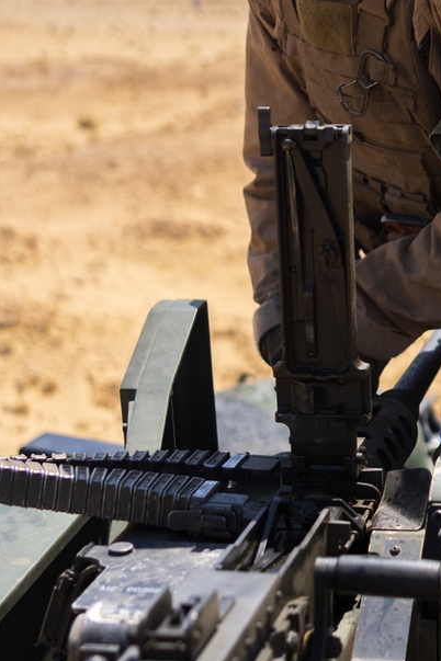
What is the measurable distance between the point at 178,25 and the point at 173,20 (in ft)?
16.9

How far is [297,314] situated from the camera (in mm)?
2996

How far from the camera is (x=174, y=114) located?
31292 mm

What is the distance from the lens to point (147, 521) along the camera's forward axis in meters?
3.02

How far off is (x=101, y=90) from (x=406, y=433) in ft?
108

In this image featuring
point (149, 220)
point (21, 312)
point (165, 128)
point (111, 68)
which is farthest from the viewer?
point (111, 68)

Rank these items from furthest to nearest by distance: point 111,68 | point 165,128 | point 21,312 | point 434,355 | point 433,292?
point 111,68, point 165,128, point 21,312, point 434,355, point 433,292

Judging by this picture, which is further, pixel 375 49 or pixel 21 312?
pixel 21 312

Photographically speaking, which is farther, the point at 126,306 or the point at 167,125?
the point at 167,125

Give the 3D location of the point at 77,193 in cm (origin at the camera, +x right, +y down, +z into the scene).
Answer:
(-218, -210, 2304)

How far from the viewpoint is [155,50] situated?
47.4m

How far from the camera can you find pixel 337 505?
297 cm

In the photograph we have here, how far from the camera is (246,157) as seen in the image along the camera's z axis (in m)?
4.65

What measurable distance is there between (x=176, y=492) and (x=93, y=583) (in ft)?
1.63

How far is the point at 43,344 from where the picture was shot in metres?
16.1

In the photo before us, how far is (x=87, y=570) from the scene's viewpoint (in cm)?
273

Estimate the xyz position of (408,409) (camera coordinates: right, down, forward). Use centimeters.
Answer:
(48, 20, 380)

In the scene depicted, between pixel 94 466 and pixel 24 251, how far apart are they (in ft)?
55.0

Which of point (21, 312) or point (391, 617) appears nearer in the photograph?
point (391, 617)

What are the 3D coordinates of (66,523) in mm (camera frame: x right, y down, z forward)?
(-373, 469, 3692)

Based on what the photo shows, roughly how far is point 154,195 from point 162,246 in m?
3.06

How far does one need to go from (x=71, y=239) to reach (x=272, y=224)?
16.1m

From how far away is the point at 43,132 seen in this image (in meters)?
29.0
